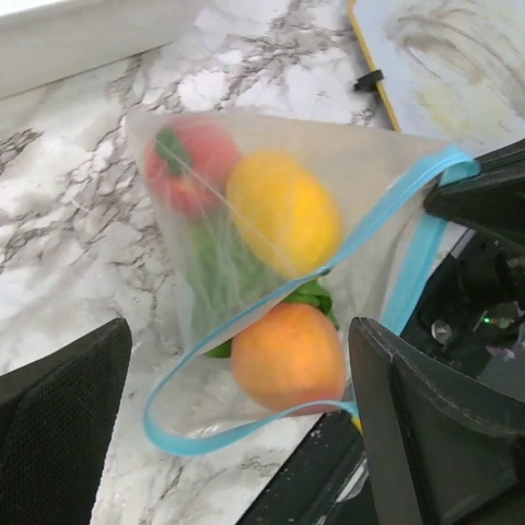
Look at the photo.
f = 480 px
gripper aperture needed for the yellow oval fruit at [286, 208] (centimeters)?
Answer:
5.4
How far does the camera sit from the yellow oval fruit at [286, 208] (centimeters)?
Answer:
26.0
